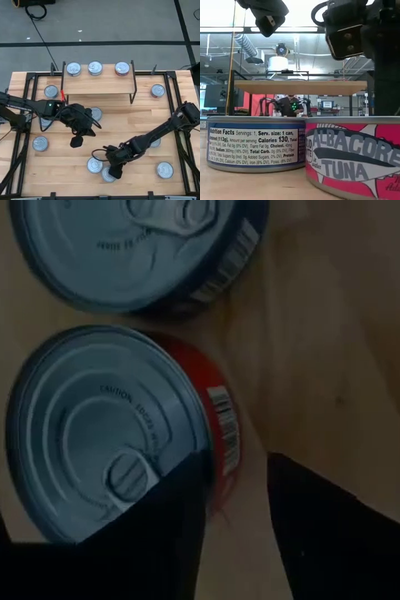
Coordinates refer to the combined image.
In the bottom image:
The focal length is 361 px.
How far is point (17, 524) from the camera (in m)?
0.18
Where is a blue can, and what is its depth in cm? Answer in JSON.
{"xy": [140, 244], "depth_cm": 10.5}
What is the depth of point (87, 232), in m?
0.11
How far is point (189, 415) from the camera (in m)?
0.11
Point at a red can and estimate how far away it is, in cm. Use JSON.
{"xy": [106, 432], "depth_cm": 12.1}
